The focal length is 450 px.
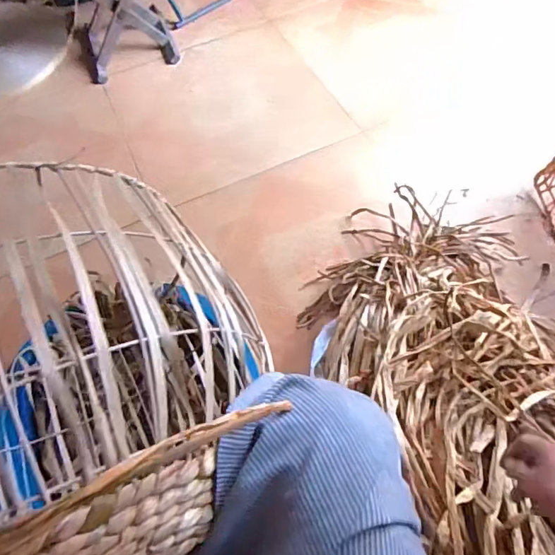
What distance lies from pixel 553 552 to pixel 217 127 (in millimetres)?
1198

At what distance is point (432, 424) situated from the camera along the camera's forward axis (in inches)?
28.19

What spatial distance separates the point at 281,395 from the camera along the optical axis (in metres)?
0.43

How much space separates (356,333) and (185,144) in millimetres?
778

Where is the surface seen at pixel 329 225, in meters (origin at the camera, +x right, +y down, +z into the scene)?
(0.121, -0.126, 1.077)

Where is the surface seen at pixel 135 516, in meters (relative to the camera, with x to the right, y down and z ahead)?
(-0.112, 0.187, 0.364)

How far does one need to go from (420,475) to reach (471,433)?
127mm

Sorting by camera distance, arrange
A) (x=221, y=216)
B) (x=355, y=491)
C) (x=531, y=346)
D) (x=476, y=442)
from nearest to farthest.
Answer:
(x=355, y=491), (x=476, y=442), (x=531, y=346), (x=221, y=216)

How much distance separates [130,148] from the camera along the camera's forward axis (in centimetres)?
119.3

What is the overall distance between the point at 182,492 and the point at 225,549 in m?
0.07

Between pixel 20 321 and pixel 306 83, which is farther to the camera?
pixel 306 83

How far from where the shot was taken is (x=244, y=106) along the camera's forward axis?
137.7 cm

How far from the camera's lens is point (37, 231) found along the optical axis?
1.321ft

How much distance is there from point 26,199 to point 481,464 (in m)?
0.70

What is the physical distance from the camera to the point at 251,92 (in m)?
1.39

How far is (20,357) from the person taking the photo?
0.34 m

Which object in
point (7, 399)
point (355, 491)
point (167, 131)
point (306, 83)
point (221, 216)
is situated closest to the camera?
point (7, 399)

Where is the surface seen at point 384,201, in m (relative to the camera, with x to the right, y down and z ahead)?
(0.257, -0.186, 1.098)

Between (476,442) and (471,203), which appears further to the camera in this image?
(471,203)

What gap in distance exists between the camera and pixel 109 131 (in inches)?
47.99

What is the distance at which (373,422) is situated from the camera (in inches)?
17.19

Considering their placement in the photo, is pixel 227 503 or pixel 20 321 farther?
pixel 227 503

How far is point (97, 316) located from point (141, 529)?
173 millimetres
